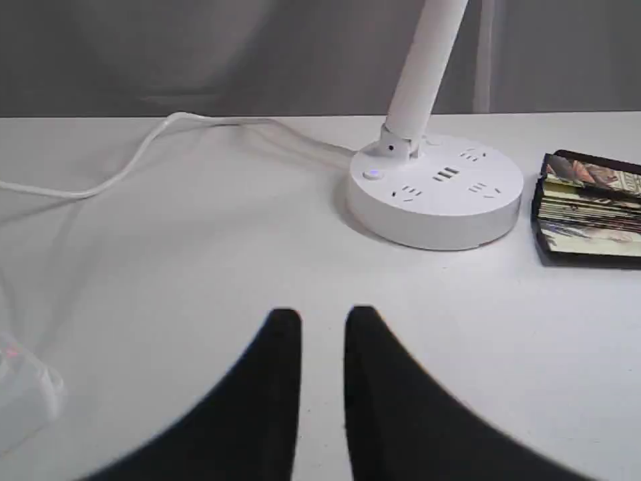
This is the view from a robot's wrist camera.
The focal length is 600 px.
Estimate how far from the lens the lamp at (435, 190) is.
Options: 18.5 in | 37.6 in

18.5 in

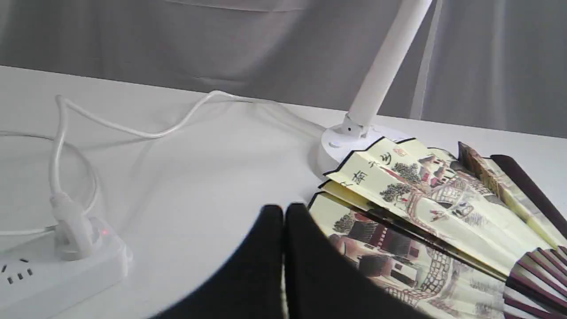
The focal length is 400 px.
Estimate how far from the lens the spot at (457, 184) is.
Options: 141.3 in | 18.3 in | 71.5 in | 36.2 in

18.3 in

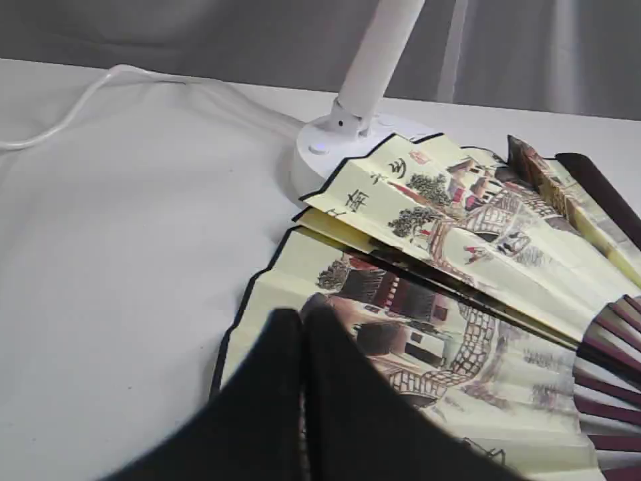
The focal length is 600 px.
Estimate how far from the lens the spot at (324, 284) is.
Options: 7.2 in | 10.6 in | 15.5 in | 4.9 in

15.5 in

